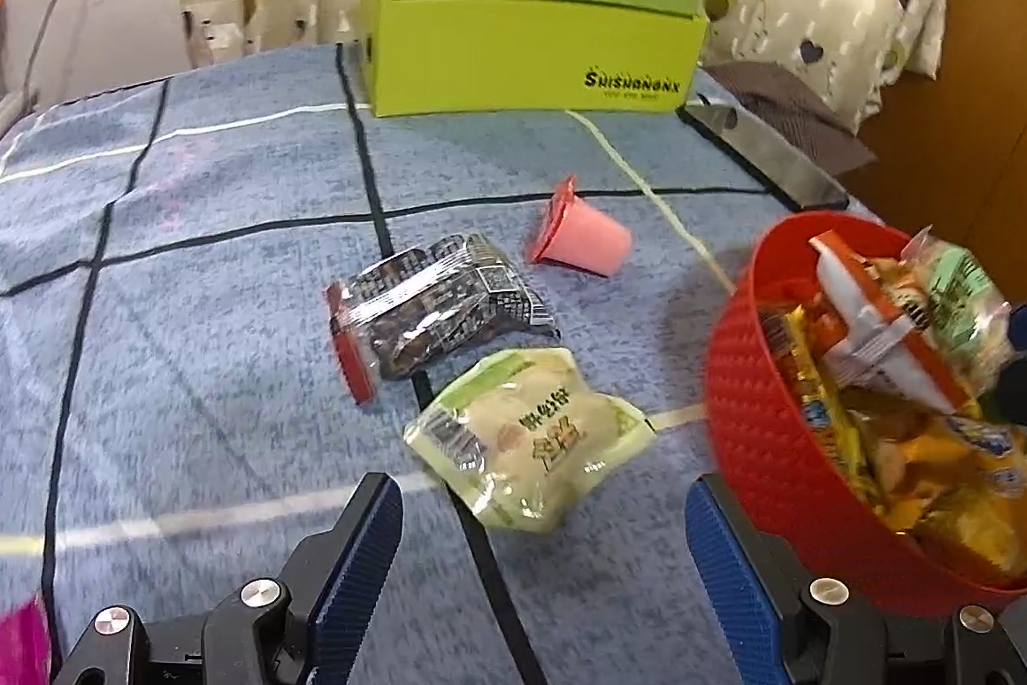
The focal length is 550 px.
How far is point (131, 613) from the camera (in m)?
0.060
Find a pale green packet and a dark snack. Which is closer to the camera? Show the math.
Pale green packet: at (520, 435), depth ≈ 17.9 cm
Dark snack: at (426, 304), depth ≈ 21.7 cm
Compare the depths: 17.9 < 21.7
Closer to the camera: pale green packet
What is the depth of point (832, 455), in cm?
18.0
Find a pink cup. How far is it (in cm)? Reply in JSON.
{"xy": [578, 235], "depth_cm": 25.1}
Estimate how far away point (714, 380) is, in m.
0.220
